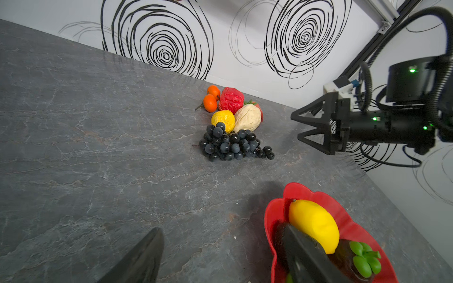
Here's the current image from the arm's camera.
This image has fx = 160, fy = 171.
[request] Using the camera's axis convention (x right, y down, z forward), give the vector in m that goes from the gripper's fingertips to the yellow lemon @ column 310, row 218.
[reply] (0.132, 0.059, 0.149)
